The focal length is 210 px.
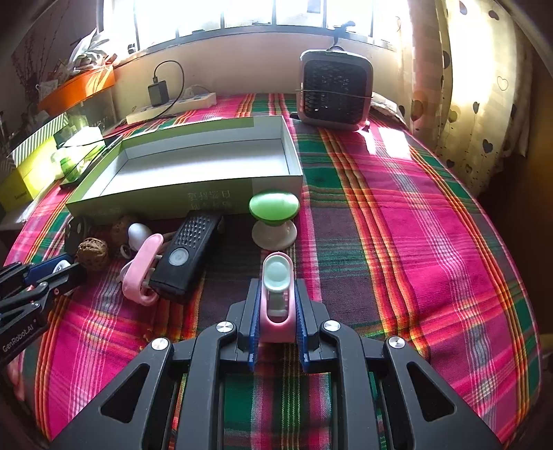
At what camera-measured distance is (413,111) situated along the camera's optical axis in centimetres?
33.3

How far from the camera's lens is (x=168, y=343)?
6.6cm

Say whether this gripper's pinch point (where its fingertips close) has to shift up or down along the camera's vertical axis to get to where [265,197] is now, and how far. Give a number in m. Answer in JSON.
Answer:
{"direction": "up", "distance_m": 0.060}

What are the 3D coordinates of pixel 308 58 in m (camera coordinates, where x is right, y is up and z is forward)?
(0.050, 0.255, 0.233)

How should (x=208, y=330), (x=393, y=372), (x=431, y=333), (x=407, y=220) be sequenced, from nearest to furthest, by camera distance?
(x=393, y=372), (x=208, y=330), (x=431, y=333), (x=407, y=220)

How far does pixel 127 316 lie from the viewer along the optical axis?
0.365ft

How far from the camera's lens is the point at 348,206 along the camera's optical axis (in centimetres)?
18.2

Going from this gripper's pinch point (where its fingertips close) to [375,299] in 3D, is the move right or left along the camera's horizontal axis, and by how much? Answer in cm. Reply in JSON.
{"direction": "right", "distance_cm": 6.4}

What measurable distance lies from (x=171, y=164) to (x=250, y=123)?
113 mm

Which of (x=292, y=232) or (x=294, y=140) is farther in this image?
(x=294, y=140)

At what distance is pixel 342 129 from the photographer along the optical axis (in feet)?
0.99

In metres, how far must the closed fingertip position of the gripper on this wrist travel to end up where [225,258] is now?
0.04

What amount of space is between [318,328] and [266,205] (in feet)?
0.28

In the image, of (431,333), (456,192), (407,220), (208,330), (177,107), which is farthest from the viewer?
(177,107)

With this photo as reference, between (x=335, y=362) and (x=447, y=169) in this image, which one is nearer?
(x=335, y=362)

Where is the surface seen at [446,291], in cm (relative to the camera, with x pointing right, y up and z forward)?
(13.0, -4.5, 11.9)

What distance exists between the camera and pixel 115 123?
485mm

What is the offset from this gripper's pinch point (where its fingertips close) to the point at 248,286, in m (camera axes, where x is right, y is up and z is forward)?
(-0.018, 0.002, 0.003)

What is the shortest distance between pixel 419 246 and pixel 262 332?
144 millimetres

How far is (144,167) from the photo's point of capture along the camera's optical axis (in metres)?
0.24

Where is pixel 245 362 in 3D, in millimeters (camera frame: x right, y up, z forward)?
(-11, -47, 66)

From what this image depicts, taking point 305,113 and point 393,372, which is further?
point 305,113

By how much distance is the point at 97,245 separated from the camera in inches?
4.92

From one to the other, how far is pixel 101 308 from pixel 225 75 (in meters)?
0.62

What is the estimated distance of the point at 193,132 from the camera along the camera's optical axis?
249mm

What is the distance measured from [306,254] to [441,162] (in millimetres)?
320

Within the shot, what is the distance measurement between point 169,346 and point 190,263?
5.9 centimetres
